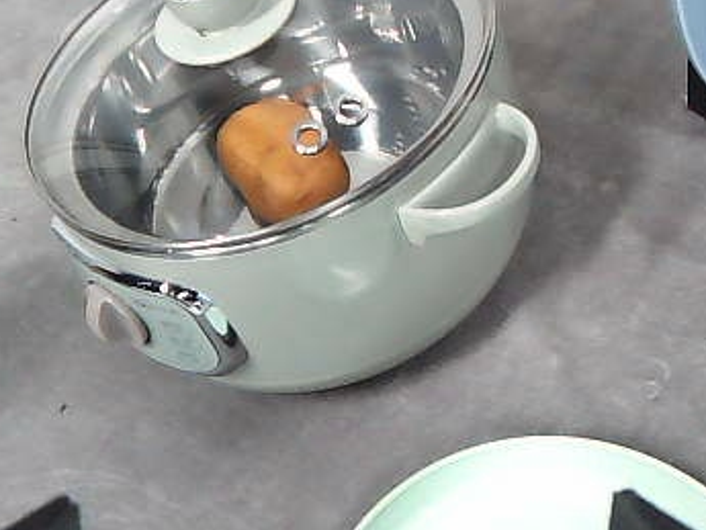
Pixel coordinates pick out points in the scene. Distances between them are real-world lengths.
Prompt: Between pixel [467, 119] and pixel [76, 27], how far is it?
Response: 22.6 cm

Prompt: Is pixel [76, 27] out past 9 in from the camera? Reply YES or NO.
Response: YES

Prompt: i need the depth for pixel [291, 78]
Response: 53.4 cm

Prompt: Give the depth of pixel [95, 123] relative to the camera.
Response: 48.7 cm

